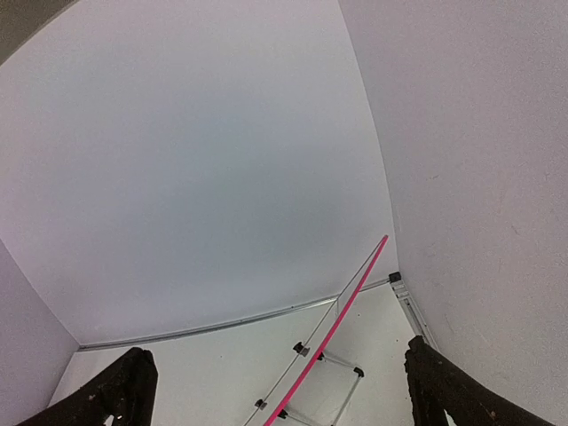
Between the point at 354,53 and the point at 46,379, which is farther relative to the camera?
the point at 46,379

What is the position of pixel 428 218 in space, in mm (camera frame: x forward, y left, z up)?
(454, -243, -8)

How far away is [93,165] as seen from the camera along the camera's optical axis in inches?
24.10

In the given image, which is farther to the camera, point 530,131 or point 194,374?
point 194,374

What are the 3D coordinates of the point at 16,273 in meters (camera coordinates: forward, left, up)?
(0.767, 0.892, -0.205)

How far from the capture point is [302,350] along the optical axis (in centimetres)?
64.7

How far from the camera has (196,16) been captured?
1.541ft

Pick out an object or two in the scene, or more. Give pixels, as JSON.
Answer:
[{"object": "whiteboard", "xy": [329, 333]}]

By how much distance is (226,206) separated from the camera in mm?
668

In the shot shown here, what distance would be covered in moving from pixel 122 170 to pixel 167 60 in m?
0.262

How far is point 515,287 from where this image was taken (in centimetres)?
23.6

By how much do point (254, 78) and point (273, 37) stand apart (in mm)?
86

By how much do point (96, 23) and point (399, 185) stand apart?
68.8 centimetres

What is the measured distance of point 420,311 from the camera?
62.9 centimetres

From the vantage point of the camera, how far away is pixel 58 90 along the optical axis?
522 millimetres

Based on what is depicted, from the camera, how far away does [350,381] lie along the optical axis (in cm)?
54.1

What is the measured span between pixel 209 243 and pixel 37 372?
788 millimetres

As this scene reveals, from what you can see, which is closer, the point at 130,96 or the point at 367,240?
the point at 130,96
